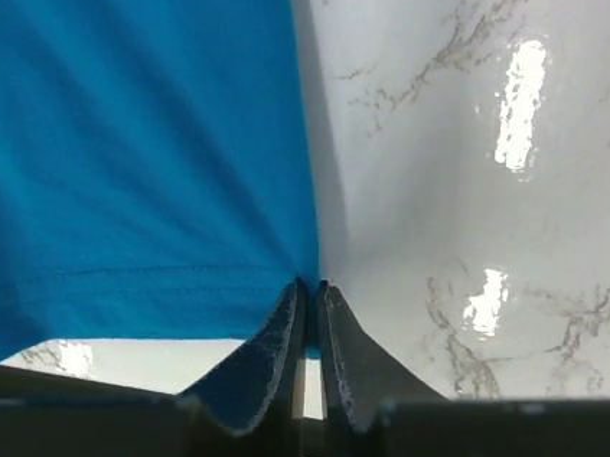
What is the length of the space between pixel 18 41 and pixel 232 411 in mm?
126

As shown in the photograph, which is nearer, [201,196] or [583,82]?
[583,82]

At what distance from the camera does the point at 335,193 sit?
0.149 meters

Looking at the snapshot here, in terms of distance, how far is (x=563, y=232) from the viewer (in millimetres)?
141

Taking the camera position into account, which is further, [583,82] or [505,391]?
[505,391]

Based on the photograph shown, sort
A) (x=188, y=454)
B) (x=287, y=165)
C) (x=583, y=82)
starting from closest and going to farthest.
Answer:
(x=188, y=454) → (x=583, y=82) → (x=287, y=165)

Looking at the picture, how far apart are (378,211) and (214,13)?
0.064 meters

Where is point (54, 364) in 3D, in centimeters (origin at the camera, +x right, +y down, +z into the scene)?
(-8.4, 4.5, 19.0)

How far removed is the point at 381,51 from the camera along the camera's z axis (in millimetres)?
134

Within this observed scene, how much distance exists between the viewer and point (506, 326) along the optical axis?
0.153 meters

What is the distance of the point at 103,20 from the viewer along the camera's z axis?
0.143 metres

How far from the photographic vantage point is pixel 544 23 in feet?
0.409

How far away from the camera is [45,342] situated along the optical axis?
187 millimetres

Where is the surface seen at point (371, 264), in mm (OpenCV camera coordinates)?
(18, 10, 154)

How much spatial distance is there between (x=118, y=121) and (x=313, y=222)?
0.059m

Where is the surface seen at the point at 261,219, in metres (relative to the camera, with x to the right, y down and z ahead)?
(-0.012, -0.002, 0.154)

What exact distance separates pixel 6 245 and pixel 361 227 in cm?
10.8

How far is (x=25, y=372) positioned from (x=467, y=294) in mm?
151

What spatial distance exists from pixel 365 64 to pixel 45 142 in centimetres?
9.1

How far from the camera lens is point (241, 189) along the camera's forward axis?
0.151 m

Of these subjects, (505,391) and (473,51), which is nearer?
(473,51)

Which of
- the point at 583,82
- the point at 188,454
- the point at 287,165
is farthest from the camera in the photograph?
the point at 287,165

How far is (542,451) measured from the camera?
31 millimetres
